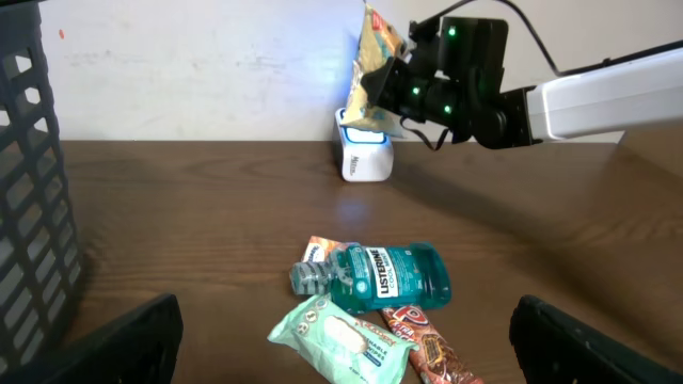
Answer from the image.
### Is the green packet still farther away than 0.3 m along the line the tool tip is pointing?
Nope.

### From the jaws, how far left or right is the green packet? Reply in plain English.
Roughly 0.010 m to the right for the green packet.

